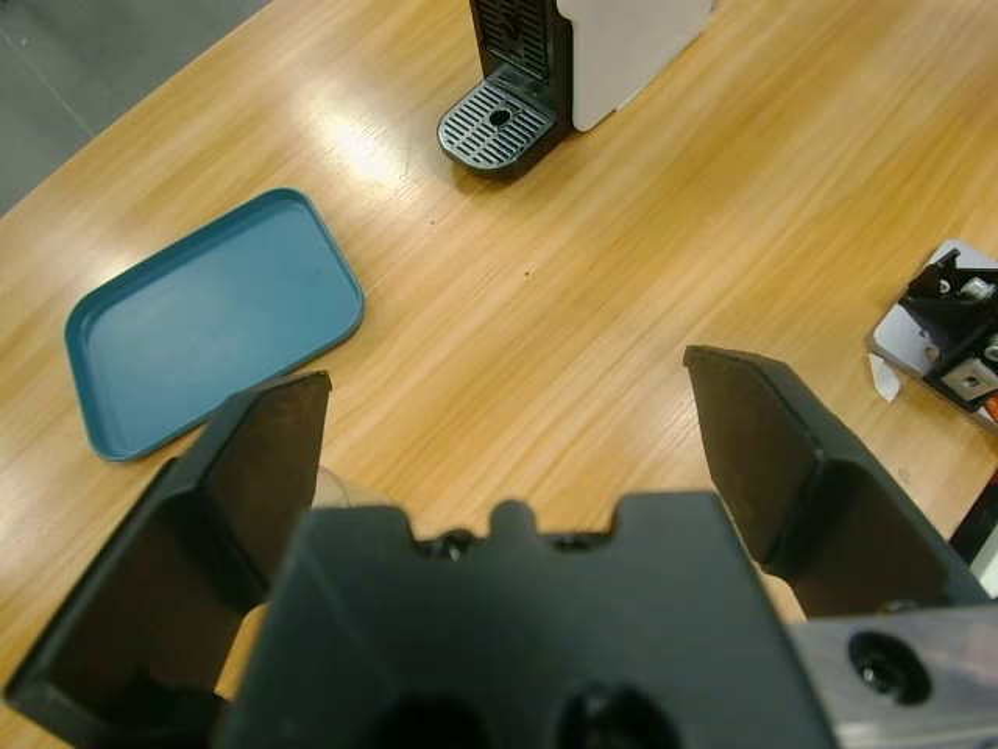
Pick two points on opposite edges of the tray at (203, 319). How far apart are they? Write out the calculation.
Real size ~ 24.4 cm
Edges: (79, 396), (336, 246)
Size in pixels = sqrt((336 - 79)**2 + (396 - 246)**2) = 298 px
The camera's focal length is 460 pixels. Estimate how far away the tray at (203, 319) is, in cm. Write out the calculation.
Distance = focal length * real size / size in pixels = 460 * 24.4 / 298 = 37.7 cm
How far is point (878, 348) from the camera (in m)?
0.31
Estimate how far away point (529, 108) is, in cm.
38.1
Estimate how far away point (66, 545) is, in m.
0.34
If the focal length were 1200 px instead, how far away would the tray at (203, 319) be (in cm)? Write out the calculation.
Distance = focal length * real size / size in pixels = 1200 * 24.4 / 298 = 98.3 cm
